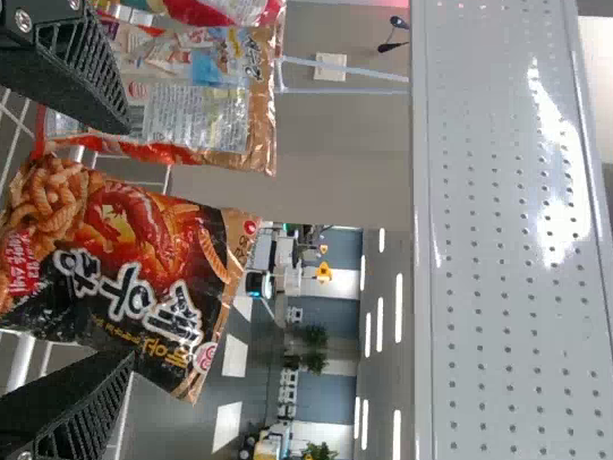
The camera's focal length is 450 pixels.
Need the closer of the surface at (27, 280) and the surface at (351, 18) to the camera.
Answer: The surface at (27, 280).
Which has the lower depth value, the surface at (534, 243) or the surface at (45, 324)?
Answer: The surface at (45, 324).
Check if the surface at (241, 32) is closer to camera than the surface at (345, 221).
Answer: Yes.
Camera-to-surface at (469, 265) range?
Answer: 41.0 centimeters.
